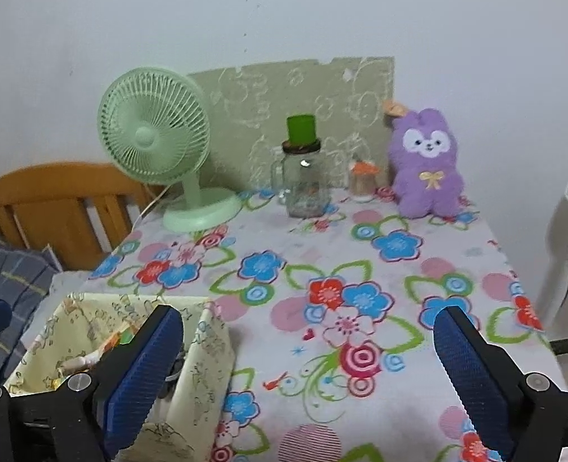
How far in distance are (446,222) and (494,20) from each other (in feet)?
1.444

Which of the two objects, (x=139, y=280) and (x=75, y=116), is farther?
(x=75, y=116)

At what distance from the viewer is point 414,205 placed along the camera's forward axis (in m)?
0.594

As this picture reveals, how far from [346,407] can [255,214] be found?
18.00 inches

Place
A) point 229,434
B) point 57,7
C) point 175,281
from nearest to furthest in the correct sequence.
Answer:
point 229,434, point 175,281, point 57,7

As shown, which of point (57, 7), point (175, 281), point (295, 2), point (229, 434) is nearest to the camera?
point (229, 434)

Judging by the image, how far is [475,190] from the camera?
708 mm

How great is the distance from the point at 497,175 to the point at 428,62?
0.308m

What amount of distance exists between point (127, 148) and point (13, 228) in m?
0.912

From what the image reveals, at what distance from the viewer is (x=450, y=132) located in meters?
0.604

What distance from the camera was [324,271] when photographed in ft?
1.667

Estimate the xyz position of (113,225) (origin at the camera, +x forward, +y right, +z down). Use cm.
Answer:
(89.9, -48.7, -1.2)

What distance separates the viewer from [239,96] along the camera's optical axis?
69.9cm

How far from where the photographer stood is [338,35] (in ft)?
1.964

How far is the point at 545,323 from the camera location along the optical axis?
0.873 metres

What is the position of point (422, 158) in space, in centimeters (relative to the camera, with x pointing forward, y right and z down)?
(58.4, 25.2, -13.2)

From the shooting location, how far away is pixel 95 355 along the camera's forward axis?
0.337 m

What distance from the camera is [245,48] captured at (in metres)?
0.642

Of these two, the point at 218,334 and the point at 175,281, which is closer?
the point at 218,334

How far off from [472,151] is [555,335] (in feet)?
2.769

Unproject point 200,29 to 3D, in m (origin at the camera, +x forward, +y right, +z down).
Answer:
(0.632, -0.186, -0.425)

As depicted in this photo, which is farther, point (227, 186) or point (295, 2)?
point (227, 186)

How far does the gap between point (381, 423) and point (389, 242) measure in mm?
323
